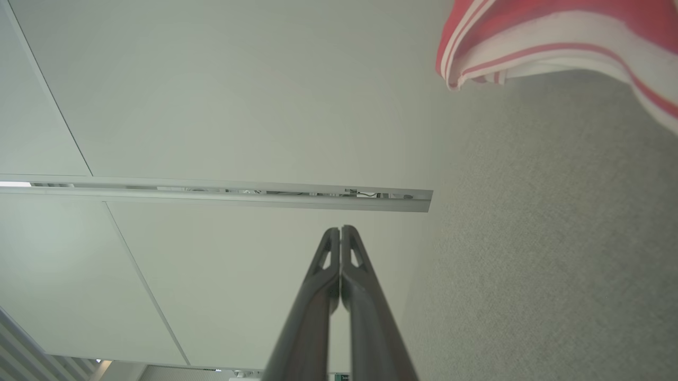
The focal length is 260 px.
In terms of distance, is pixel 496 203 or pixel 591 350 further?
pixel 496 203

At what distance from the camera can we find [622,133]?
122mm

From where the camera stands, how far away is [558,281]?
15.6cm

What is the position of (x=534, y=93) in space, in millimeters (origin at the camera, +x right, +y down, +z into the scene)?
(142, -69, 184)

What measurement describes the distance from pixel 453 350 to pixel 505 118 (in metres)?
0.264

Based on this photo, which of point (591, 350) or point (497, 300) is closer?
point (591, 350)

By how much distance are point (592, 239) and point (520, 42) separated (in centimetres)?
11.4

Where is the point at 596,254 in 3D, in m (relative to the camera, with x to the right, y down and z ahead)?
(0.137, 0.034, 0.133)

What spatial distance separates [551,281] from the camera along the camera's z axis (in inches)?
6.37

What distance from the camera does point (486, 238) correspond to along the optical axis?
24.2cm

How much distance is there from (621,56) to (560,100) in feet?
0.185

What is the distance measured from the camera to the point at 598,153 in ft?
0.440

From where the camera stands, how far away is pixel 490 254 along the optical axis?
233mm

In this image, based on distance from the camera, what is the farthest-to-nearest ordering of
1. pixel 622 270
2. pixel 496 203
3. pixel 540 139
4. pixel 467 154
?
pixel 467 154
pixel 496 203
pixel 540 139
pixel 622 270

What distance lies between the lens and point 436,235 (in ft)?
1.281

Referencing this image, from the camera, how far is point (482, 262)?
0.245 meters

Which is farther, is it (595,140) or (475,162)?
(475,162)

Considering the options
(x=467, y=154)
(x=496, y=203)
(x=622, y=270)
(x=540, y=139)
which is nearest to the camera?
(x=622, y=270)

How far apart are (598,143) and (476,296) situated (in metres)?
0.175

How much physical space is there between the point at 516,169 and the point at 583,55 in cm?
10.0

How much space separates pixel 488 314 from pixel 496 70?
0.665ft

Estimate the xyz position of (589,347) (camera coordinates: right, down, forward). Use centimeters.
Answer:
(13.6, 8.6, 13.4)

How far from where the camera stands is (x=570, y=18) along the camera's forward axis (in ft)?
0.378
